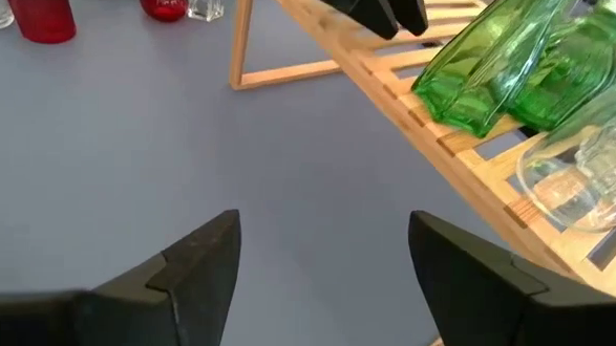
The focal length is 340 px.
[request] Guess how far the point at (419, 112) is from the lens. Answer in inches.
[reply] Estimated at 8.8 in.
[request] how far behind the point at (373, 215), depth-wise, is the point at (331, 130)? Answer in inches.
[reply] Roughly 2.6 in farther from the camera.
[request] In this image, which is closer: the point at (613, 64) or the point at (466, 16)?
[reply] The point at (613, 64) is closer.
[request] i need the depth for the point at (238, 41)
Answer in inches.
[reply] The camera is 15.4 in from the point at (238, 41).
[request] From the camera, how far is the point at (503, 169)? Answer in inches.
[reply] I'd estimate 8.2 in.
